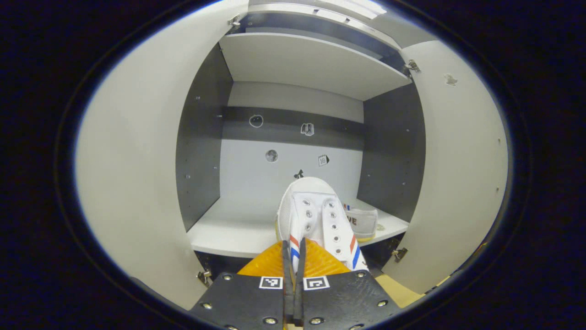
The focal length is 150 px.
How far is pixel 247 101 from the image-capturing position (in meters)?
0.333

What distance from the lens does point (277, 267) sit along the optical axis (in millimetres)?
79

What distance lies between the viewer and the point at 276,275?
2.69 inches

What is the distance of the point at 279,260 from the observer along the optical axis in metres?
0.089

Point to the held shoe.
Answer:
[316,220]

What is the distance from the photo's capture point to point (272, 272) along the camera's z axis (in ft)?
0.238

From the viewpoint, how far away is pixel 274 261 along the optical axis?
0.288 ft

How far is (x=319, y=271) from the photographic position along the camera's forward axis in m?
0.073
